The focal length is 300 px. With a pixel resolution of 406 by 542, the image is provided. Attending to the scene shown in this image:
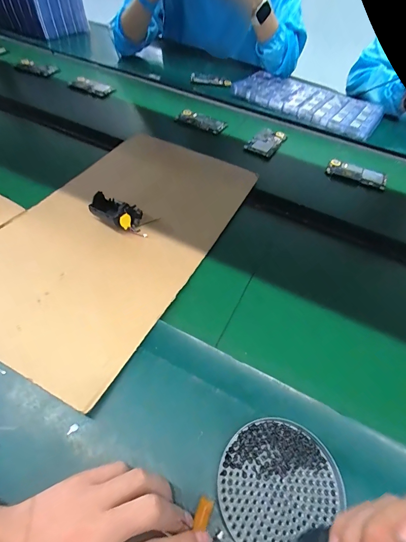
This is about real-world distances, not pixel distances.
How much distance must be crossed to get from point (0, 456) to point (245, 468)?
24.4 cm

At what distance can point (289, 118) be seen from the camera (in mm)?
782

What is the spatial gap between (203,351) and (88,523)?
0.619 feet

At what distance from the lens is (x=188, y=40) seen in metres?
0.994

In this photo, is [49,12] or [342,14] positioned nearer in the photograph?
[49,12]

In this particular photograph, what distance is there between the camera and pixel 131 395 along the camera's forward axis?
0.339m

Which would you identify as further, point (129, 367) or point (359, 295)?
point (359, 295)

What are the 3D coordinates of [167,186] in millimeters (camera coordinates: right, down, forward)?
(-64, -151, 540)

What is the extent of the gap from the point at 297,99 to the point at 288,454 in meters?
0.829

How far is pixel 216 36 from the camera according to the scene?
3.055 ft

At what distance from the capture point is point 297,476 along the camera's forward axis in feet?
0.951

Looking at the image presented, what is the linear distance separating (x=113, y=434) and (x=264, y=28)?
0.969m

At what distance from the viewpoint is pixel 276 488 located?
28.4 centimetres

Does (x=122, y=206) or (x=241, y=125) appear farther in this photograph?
(x=241, y=125)

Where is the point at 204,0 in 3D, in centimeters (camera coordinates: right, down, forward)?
(0.4, -76.1, 85.1)

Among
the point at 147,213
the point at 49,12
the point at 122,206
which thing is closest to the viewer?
the point at 122,206

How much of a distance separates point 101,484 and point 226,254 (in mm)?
339

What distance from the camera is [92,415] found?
0.324 meters

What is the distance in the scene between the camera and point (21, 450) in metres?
0.305

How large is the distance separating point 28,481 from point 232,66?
1.090 m

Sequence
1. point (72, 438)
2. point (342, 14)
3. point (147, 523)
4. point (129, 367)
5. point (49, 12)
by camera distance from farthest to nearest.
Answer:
point (342, 14) → point (49, 12) → point (129, 367) → point (72, 438) → point (147, 523)

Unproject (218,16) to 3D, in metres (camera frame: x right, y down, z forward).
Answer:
(0.045, -0.734, 0.874)

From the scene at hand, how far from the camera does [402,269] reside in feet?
1.710
